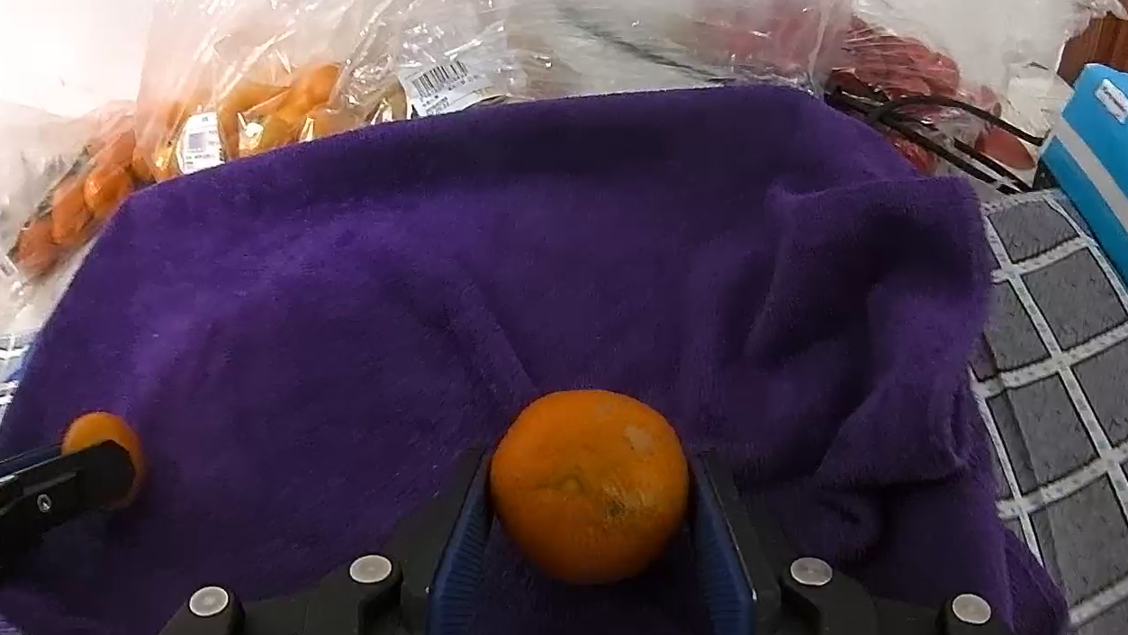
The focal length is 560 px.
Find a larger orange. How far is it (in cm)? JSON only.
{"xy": [589, 499], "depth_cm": 9.2}
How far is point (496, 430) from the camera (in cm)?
14.6
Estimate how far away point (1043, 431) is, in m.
0.12
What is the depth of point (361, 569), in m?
0.07
